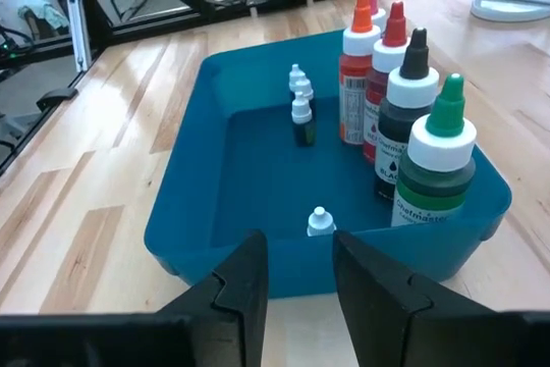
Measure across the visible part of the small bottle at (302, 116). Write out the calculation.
Actual size ≈ 5.1 cm
Edge pixels: (300, 91), (305, 146)
Apparent size = √((305 − 300)² + (146 − 91)²) = 55 px
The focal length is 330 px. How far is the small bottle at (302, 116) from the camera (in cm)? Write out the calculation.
Distance = focal length × actual size / apparent size = 330 × 5.1 / 55 = 30.6 cm
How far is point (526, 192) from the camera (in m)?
0.235
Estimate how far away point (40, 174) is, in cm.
36.6
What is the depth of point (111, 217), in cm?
29.6
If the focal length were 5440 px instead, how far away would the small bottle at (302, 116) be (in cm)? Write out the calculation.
Distance = focal length × actual size / apparent size = 5440 × 5.1 / 55 = 504.4 cm
